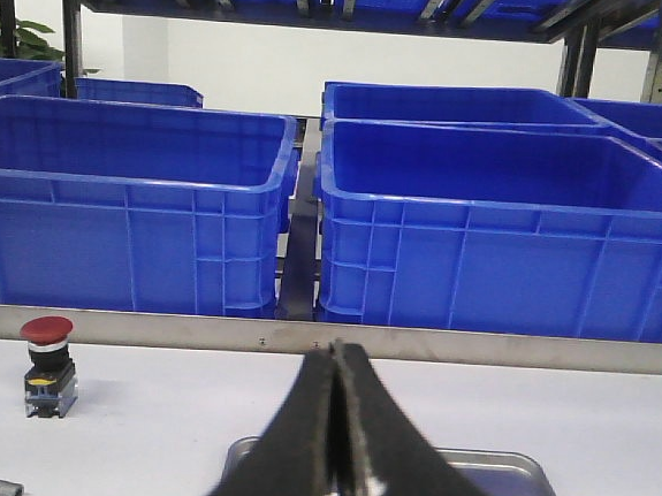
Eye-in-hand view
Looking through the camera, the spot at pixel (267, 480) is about 71 mm away.
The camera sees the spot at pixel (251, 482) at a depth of 70 mm.
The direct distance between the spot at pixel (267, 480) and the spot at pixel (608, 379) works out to 604 mm.
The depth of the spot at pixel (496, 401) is 535 mm.
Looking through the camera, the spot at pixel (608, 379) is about 590 mm away.
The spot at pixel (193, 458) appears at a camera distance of 432 mm.
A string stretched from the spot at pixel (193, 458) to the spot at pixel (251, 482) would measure 395 mm.
